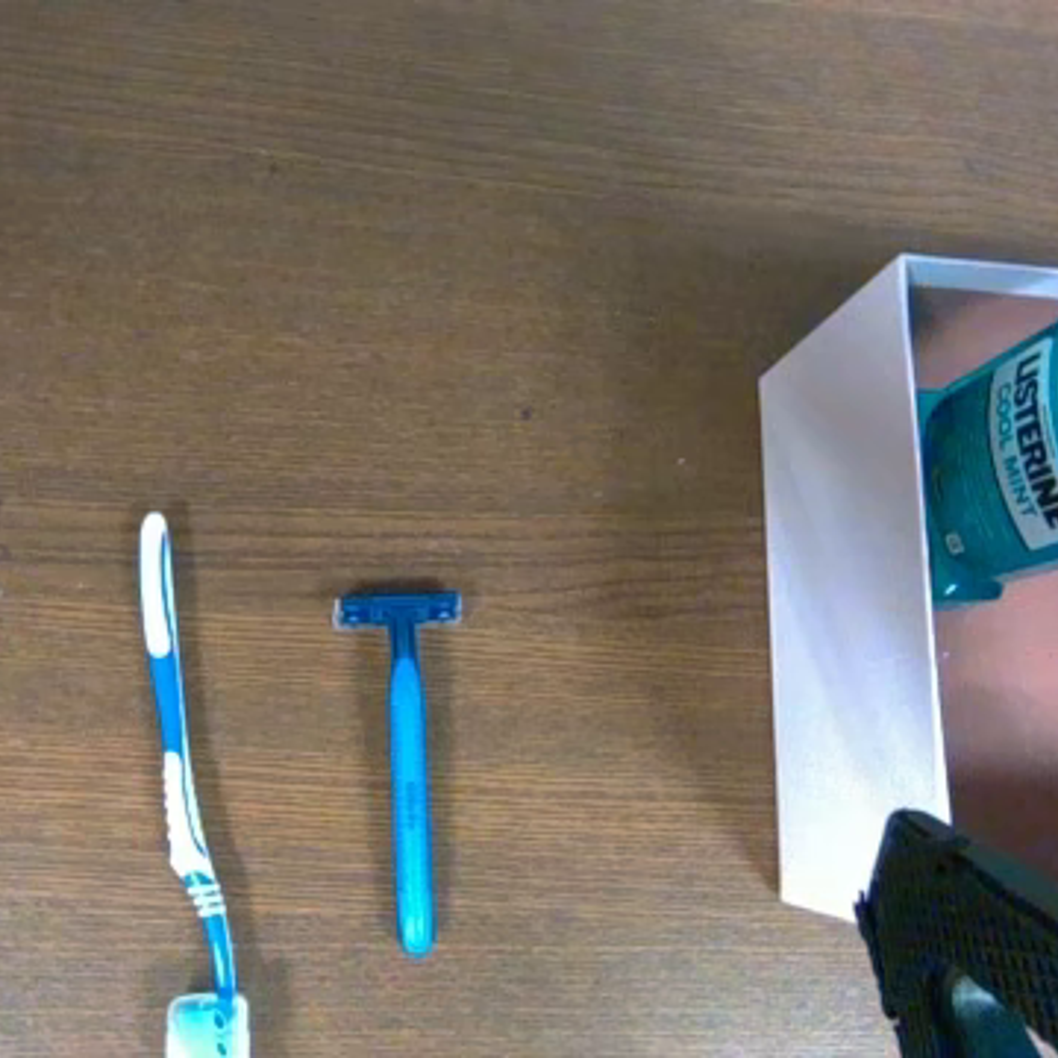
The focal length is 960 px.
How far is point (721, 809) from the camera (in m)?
0.324
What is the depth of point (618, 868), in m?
0.316
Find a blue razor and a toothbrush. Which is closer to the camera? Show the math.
Blue razor: at (365, 612), depth ≈ 32.0 cm
Toothbrush: at (210, 1015), depth ≈ 28.4 cm
Depths: 28.4 < 32.0
Closer to the camera: toothbrush
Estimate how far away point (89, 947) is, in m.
0.294
